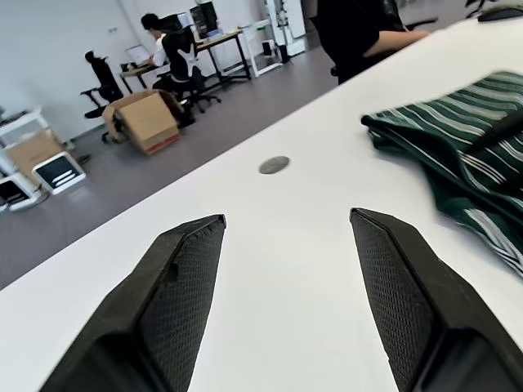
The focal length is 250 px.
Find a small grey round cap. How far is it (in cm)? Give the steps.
Position in the image: (274, 165)
Edges: (259, 171), (289, 158)
Apparent size = sqrt((289 - 259)^2 + (171 - 158)^2) = 33 px
Actual size ≈ 5.7 cm
Depth = focal length * actual size / apparent size = 250 * 5.7 / 33 = 43.2 cm
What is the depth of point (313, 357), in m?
0.188
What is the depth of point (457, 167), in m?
0.262
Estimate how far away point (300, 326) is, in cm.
20.7
